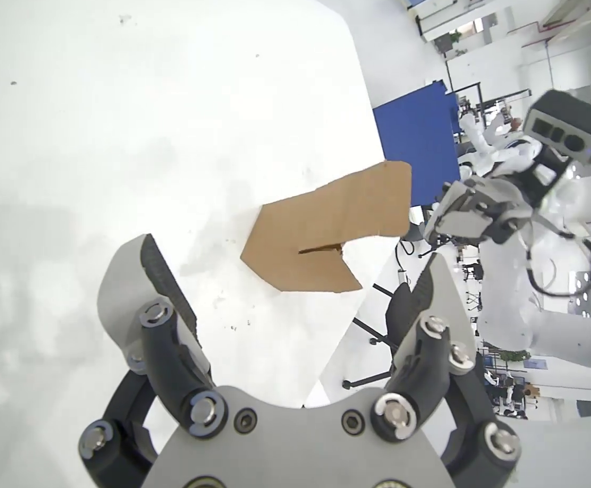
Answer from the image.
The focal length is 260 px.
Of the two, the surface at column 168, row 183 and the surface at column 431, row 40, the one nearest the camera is the surface at column 168, row 183.
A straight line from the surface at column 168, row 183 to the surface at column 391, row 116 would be 1.512 m long.
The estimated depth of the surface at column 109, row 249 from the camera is 0.186 m.
